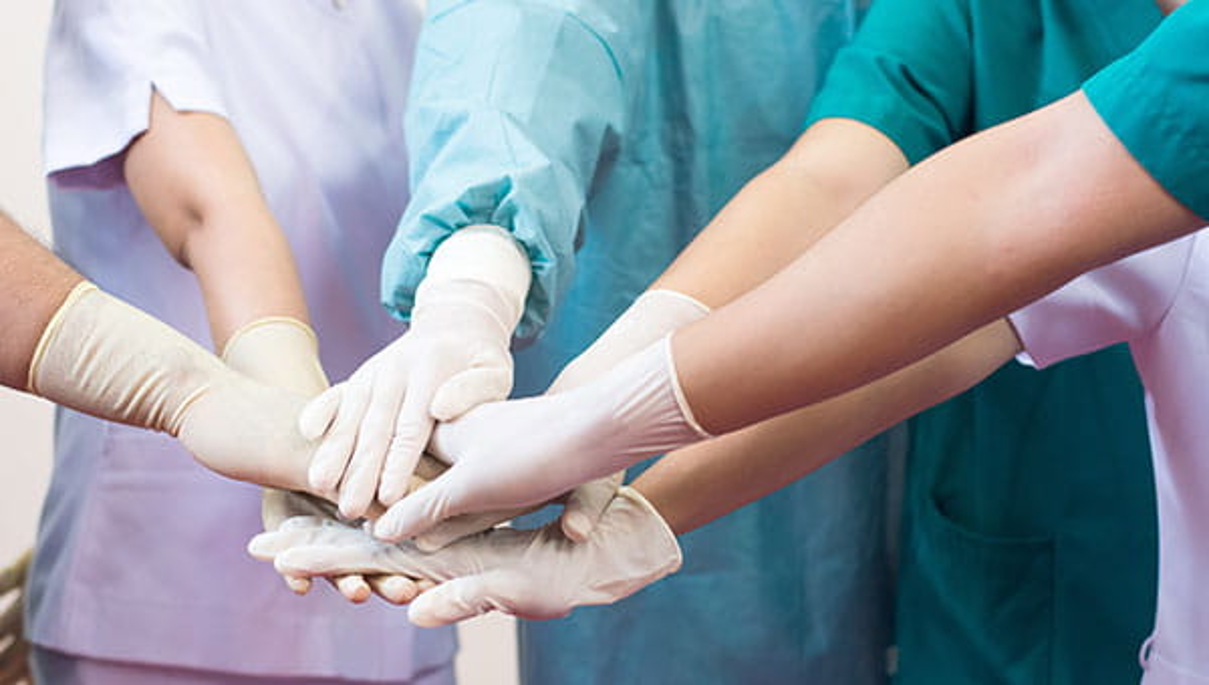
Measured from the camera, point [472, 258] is 1051 mm away.
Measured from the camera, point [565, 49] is 1153 mm away.
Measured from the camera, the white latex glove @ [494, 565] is 1027 mm away.
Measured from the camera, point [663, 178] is 1267 mm away.
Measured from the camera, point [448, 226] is 1074 mm away.
